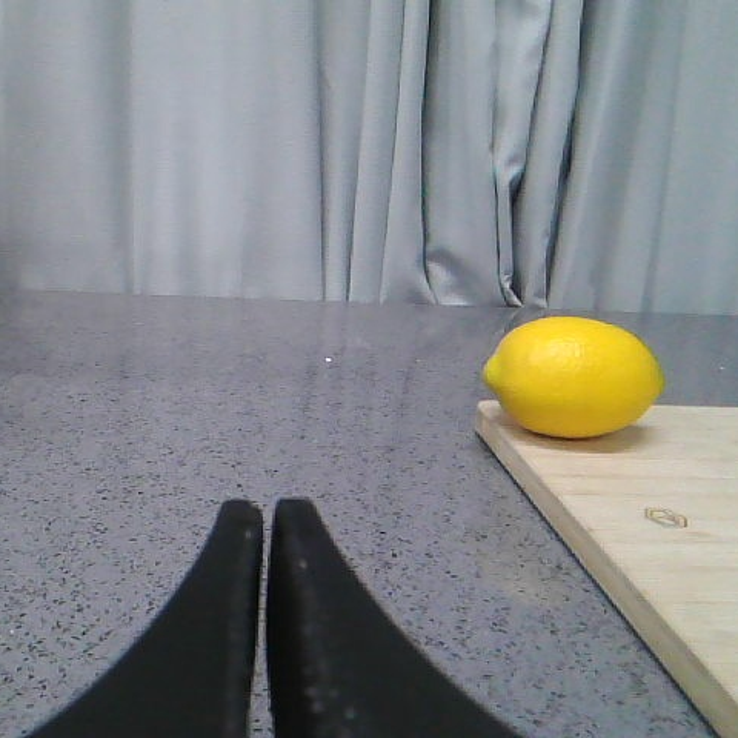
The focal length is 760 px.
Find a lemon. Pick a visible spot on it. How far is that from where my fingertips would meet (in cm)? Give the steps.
Where the fingertips would meet: pixel (265, 553), depth: about 11.6 cm
Lemon: pixel (572, 377), depth: about 37.7 cm
Forward = object depth - fingertip depth = 37.7 - 11.6 = 26.1 cm
Right of the fingertips: about 15.1 cm
Down from the fingertips: about -1.4 cm
Straight-line distance = sqrt(forward^2 + right^2 + down^2) = sqrt(26.1^2 + 15.1^2 + (-1.4)^2) = 30.2 cm
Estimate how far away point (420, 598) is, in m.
0.292
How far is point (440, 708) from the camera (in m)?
0.066
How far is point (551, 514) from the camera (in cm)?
34.5
